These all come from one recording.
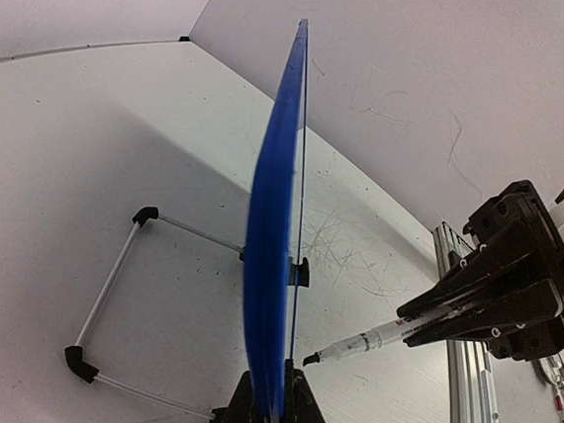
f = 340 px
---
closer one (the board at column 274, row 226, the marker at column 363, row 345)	The board.
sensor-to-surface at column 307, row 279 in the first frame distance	350 mm.
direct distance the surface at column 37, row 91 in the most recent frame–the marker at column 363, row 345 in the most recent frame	410 mm.
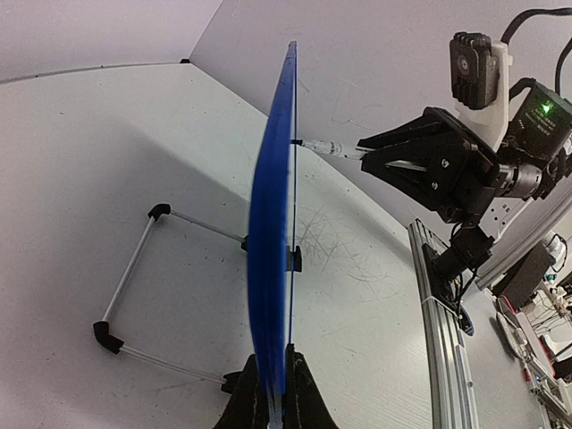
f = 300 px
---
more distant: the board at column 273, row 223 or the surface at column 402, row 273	The surface at column 402, row 273.
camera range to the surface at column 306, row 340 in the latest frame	286 mm.
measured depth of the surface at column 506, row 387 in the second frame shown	448 mm.
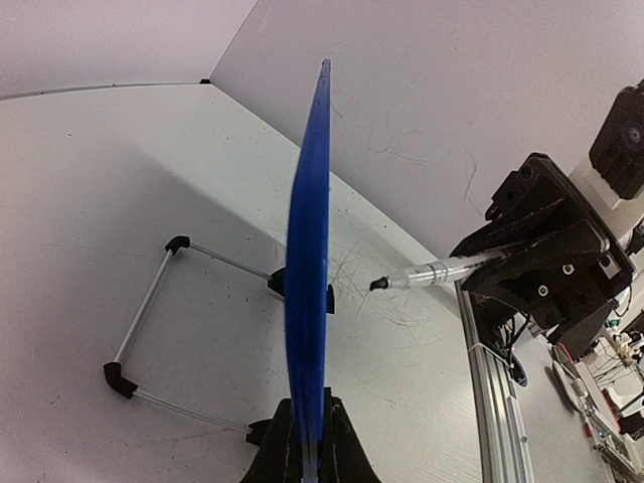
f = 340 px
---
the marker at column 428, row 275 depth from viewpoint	127 mm.
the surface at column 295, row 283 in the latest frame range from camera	56 mm.
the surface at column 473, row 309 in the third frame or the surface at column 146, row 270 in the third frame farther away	The surface at column 473, row 309 in the third frame.
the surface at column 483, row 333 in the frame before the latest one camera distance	563 mm.
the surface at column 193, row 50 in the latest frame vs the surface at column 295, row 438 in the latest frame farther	The surface at column 193, row 50 in the latest frame.
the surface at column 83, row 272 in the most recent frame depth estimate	216 mm.
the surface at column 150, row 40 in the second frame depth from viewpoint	550 mm.
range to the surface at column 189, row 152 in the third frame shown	441 mm.
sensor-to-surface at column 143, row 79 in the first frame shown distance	452 mm.
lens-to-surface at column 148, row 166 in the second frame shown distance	339 mm.
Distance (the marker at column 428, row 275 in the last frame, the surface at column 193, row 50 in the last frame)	705 mm.
